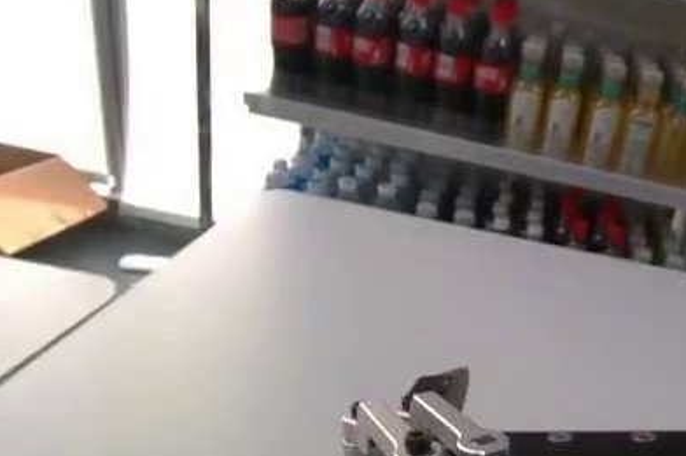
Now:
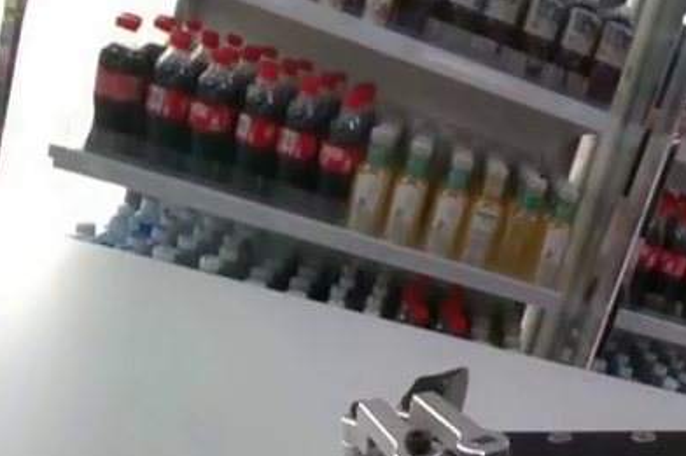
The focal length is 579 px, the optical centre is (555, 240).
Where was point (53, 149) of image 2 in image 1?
[246, 96]
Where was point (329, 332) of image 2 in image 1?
[543, 271]
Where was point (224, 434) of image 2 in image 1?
[494, 383]
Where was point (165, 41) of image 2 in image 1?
out of view
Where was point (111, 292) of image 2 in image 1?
[356, 247]
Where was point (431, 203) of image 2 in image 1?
[586, 115]
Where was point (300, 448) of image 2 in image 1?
[558, 394]
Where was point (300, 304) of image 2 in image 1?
[508, 244]
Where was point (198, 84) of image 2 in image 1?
[357, 18]
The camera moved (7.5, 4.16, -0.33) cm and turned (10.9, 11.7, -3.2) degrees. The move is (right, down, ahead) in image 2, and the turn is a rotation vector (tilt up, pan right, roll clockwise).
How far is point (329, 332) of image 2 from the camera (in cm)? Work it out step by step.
Same point in image 1: (543, 271)
Lens distortion: small
Without the rotation = (543, 271) rotated by (-10.9, -11.7, 3.2) degrees = (415, 382)
Parallax in x = 415 - 329 = 86 px
Pixels from centre = 415 - 555 = -140 px
Depth = (focal length * move right - pixels from centre * move ahead) / parallax = (579 * 7.5 - (-140) * (-0.33)) / 86 = (4342.5 - 46.2) / 86 = 4296.3 / 86 = 50.0 cm
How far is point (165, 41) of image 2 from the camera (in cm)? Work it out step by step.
Same point in image 1: out of view, so can't triangulate
Depth by eye ~ 96.8 cm
